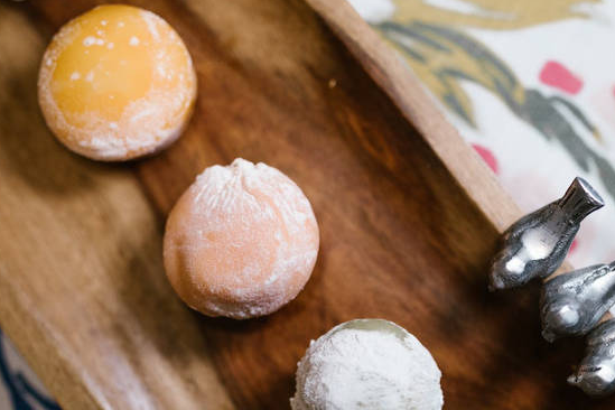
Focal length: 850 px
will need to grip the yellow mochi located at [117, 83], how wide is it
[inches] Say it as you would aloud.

Two inches

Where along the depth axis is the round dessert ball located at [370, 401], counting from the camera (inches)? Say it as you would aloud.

Nine inches

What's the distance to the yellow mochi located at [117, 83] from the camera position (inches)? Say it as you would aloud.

Nine inches

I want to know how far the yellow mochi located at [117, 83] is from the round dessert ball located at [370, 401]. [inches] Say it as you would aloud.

Four inches

